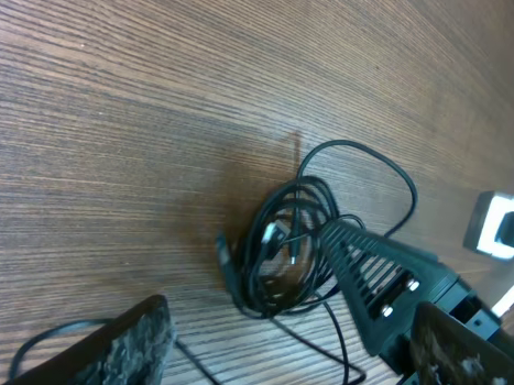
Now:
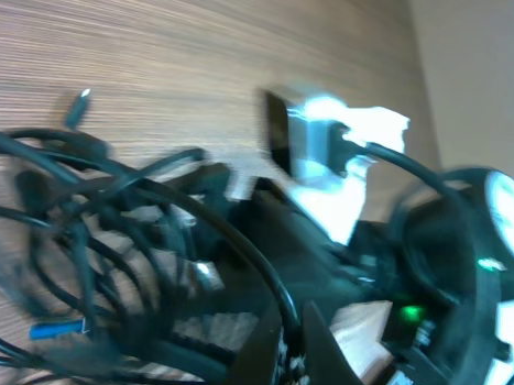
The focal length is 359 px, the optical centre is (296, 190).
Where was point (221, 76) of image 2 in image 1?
[392, 77]
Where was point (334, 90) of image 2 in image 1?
[480, 126]
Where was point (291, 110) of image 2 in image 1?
moved
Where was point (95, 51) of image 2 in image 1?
[295, 10]
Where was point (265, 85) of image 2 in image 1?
[425, 99]
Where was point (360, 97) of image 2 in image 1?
[500, 141]
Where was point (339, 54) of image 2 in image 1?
[499, 89]
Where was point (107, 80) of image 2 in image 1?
[294, 46]
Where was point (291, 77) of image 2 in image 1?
[449, 99]
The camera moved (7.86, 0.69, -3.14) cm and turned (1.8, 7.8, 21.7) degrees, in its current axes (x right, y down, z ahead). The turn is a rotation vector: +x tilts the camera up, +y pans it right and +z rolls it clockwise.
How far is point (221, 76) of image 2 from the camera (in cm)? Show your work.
Same point in image 1: (392, 77)
Lens distortion: small
Without the rotation = (392, 77) rotated by (-1.8, -7.8, -21.7) degrees = (297, 73)
Parallax in x = 297 - 221 = 76 px
Pixels from centre = 297 - 296 = 1 px
Depth = (focal length · move right - pixels from centre · move ahead) / parallax = (359 · 7.86 - 1 · (-3.14)) / 76 = (2821.74 - (-3.14)) / 76 = 2824.88 / 76 = 37.2 cm
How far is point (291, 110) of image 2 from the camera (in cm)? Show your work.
Same point in image 1: it moved, so can't triangulate
Depth ≈ 17.2 cm
